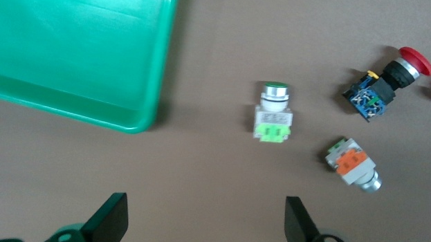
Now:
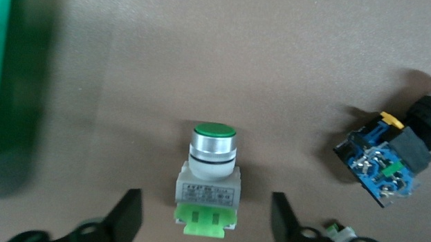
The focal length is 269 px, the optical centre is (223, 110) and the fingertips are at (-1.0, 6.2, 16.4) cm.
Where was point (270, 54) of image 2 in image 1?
[305, 41]
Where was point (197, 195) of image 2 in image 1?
[269, 119]
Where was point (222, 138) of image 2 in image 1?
[281, 88]
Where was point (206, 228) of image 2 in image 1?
[273, 137]
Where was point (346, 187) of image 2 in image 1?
[348, 116]
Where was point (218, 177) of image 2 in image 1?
[279, 109]
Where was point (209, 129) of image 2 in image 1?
[273, 84]
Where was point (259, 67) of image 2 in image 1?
[298, 48]
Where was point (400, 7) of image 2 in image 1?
[380, 11]
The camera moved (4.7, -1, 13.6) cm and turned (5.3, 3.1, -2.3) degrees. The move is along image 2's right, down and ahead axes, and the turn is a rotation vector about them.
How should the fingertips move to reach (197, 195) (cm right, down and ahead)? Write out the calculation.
Same point in image 1: (269, 119)
Lens distortion: small
Without the rotation = (269, 119) rotated by (-5.3, -3.1, 2.3) degrees = (254, 145)
Shift in x = 254 - 197 = 57 px
Pixels from centre = 254 - 223 = 31 px
Depth = (focal length × move right - pixels from centre × move ahead) / shift = (269 × 4.7 - 31 × 13.6) / 57 = (1264.3 - 421.6) / 57 = 842.7 / 57 = 14.8 cm
Right of the camera = (x - centre x) × depth / focal length = (197 - 223) × 14.8 / 269 = -1.4 cm
Down from the camera = (y - centre y) × depth / focal length = (195 - 110) × 14.8 / 269 = 4.7 cm
From the fingertips = (right, down, depth) - fingertips = (-1.4, 4.7, 14.8) - (-1.0, 6.2, 16.4) = (-0.4, -1.5, -1.6) cm
If I closed now, would that point be between the fingertips? maybe
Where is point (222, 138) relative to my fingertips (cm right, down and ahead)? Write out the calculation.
Same point in image 1: (281, 88)
Lens distortion: small
Without the rotation = (281, 88) rotated by (-5.3, -3.1, 2.3) degrees = (266, 115)
Shift in x = 266 - 222 = 44 px
Pixels from centre = 266 - 223 = 43 px
Depth = (focal length × move right - pixels from centre × move ahead) / shift = (269 × 4.7 - 43 × 13.6) / 44 = (1264.3 - 584.8) / 44 = 679.5 / 44 = 15.4 cm
Right of the camera = (x - centre x) × depth / focal length = (222 - 223) × 15.4 / 269 = -0.1 cm
Down from the camera = (y - centre y) × depth / focal length = (138 - 110) × 15.4 / 269 = 1.6 cm
From the fingertips = (right, down, depth) - fingertips = (-0.1, 1.6, 15.4) - (-1.0, 6.2, 16.4) = (0.9, -4.6, -1.0) cm
If I closed now, would that point be between the fingertips? no
